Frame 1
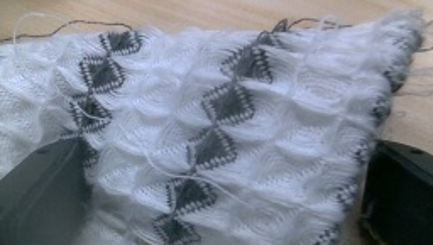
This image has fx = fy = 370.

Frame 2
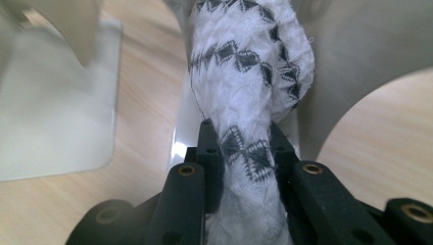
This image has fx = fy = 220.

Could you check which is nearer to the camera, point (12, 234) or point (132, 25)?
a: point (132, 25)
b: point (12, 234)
b
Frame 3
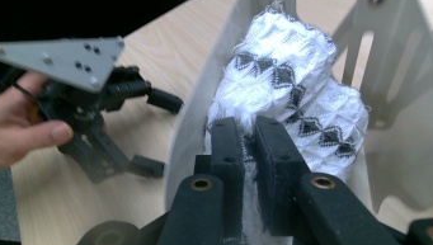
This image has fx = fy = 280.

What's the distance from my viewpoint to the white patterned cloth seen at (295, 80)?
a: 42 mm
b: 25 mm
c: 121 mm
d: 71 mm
c
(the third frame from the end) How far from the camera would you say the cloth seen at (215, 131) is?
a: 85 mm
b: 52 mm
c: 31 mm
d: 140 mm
a
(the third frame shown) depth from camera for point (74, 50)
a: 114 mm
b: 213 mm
b
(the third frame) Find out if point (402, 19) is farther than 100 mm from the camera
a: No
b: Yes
b
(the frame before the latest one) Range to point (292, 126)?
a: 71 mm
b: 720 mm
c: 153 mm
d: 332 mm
c
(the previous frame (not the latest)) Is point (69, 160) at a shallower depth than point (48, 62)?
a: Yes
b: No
a
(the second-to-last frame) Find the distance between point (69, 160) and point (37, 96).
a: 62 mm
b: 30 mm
a
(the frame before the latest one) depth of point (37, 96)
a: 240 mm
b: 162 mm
b
